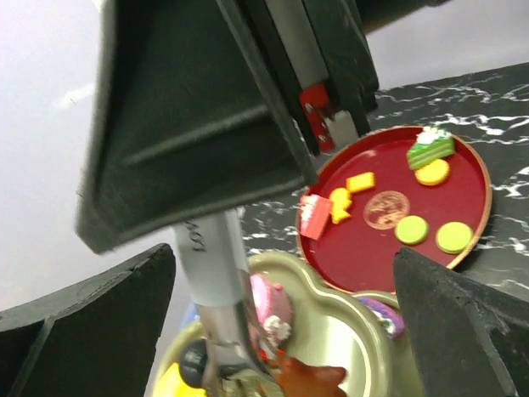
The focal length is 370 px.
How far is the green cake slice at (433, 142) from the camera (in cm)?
54.0
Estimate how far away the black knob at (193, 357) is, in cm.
21.4
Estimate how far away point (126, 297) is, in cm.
10.7
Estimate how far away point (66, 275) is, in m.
0.546
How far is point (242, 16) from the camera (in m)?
0.080
